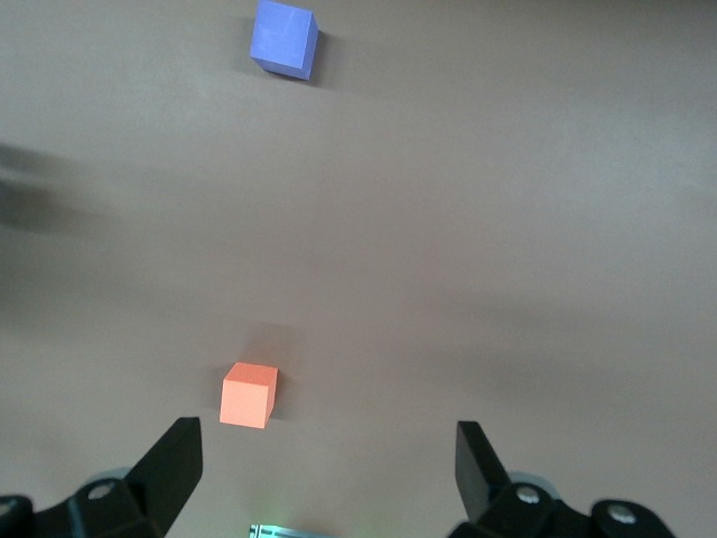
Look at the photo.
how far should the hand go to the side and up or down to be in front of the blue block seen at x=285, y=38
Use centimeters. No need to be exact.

left: 7 cm, then up: 28 cm

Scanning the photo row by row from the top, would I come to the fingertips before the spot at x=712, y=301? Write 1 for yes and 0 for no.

0

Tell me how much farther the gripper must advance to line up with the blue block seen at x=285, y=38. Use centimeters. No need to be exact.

35 cm

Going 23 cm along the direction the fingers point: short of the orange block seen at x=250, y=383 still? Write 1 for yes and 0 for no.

1

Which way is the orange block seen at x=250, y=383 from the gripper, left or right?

left

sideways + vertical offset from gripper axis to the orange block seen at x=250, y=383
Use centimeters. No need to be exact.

left: 13 cm, then down: 13 cm

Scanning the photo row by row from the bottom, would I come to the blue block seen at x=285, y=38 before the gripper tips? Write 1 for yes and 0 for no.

0

